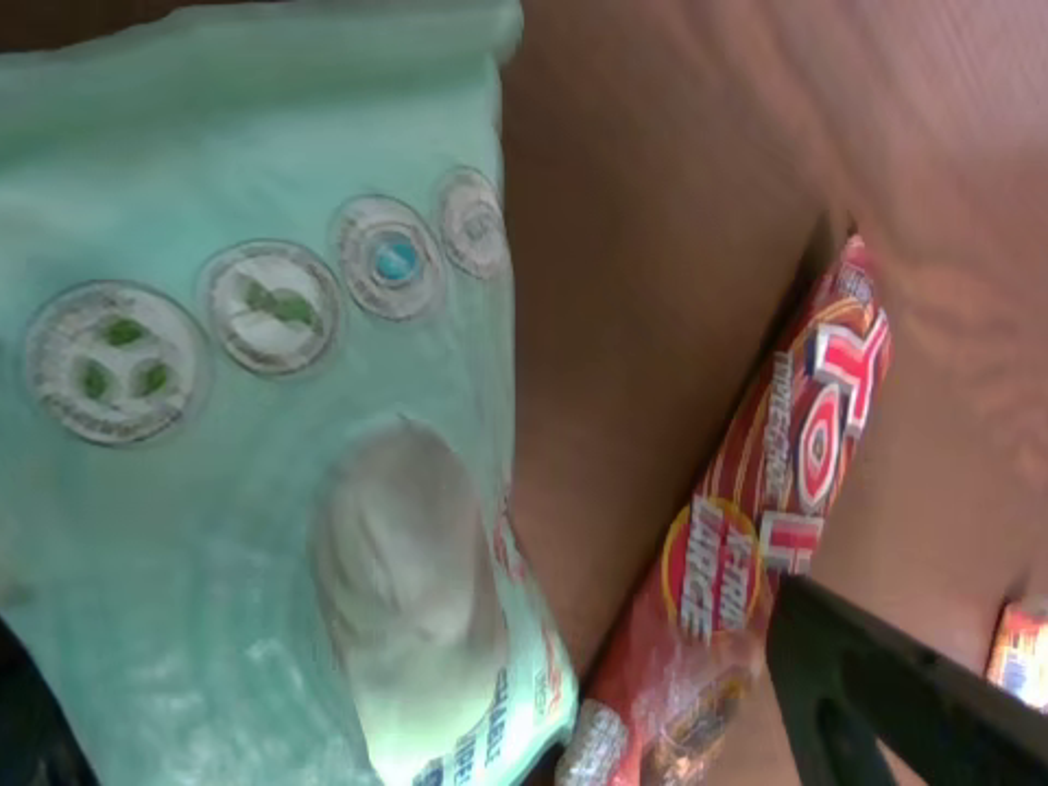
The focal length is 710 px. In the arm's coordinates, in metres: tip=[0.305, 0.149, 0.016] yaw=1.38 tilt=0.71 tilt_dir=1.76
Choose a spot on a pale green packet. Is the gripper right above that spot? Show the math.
Pale green packet: at (249, 437)
Where the gripper would land: (334, 578)
Error right in the picture ≈ -0.027 m
Error up in the picture ≈ 0.034 m
Picture right, in the arm's axes = (cos(yaw), sin(yaw)) = (cos(1.38), sin(1.38)) = (0.190, 0.982)
Picture up, in the arm's axes = (-sin(yaw), cos(yaw)) = (-0.982, 0.190)
Move = error right × picture right + error up × picture up = -0.027 × (0.190, 0.982) + 0.034 × (-0.982, 0.190) = (-0.039, -0.020) m
Goal = tip + move = (0.305, 0.149) + (-0.039, -0.020) = (0.266, 0.129) m
Length of the move = √((-0.039)² + (-0.020)²) = 0.044 m
Lined up (within 0.02 m)? 0.044 ≥ 0.02, so no
